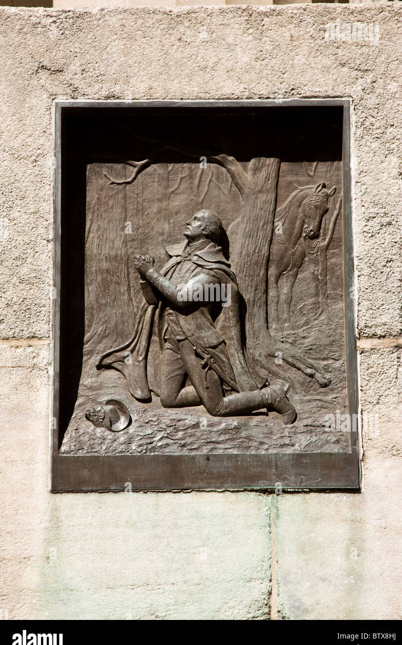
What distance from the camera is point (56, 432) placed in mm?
8091

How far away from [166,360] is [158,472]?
75 centimetres

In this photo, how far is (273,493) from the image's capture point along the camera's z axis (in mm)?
8113

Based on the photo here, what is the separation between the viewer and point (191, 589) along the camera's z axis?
7.99 metres

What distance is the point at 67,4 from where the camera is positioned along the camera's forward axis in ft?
32.1

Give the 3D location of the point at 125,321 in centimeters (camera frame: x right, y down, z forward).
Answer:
(-48, 0, 856)

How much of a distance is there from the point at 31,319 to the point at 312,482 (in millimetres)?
1949

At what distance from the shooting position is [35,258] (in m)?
8.32

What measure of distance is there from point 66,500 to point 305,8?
3.33m

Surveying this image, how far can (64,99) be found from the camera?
27.4 ft

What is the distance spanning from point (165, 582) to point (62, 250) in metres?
2.09

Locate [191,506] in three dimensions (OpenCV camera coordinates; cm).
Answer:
(-5, 109, 808)

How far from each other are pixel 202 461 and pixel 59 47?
2.69 metres

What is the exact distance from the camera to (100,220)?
8.62 meters

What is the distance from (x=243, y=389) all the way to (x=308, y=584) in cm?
124

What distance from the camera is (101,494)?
318 inches

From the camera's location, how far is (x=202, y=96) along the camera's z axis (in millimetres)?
8369

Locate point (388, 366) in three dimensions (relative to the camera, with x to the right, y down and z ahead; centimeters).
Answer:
(113, 27, 823)
